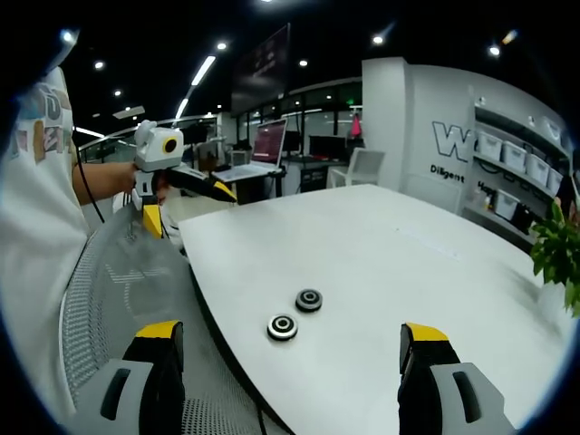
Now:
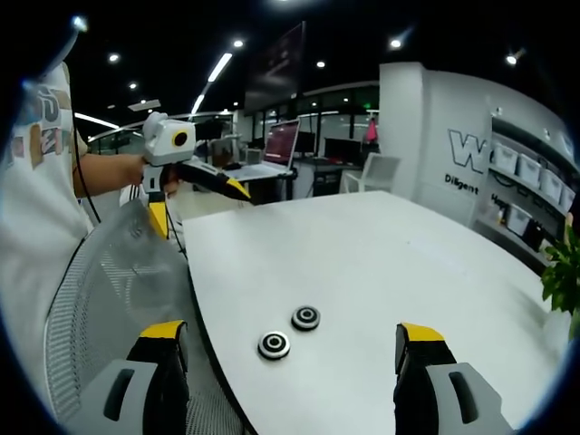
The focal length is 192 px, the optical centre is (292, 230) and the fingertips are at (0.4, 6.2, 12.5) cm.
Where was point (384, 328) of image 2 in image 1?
[383, 309]
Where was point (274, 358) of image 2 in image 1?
[283, 339]
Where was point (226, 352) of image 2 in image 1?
[236, 338]
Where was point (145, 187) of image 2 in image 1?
[138, 191]
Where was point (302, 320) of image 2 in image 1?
[305, 302]
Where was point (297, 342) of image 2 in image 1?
[303, 322]
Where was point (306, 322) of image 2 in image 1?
[309, 303]
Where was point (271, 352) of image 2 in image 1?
[280, 333]
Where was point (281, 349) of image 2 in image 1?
[289, 330]
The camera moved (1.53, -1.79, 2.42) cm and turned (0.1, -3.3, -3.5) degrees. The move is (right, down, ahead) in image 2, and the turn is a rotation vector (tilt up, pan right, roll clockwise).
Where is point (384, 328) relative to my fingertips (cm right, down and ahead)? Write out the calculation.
Match in image 1: (383, 309)
Lens distortion: too large to triangulate
Depth ≈ 26.0 cm
Right of the camera ≈ 15.2 cm
Down from the camera ≈ 16.3 cm
Offset = (right, down, depth) - fingertips = (15.2, 16.3, 26.0) - (0.4, 6.2, 12.5) = (14.8, 10.1, 13.5) cm
Between the fingers? no
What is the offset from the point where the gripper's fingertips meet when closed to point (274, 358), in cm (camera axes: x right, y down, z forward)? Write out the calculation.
Match in image 1: (283, 339)
Lens distortion: too large to triangulate
Depth ≈ 20.9 cm
Right of the camera ≈ -2.4 cm
Down from the camera ≈ 16.7 cm
Offset = (right, down, depth) - fingertips = (-2.4, 16.7, 20.9) - (0.4, 6.2, 12.5) = (-2.8, 10.5, 8.4) cm
Between the fingers? no
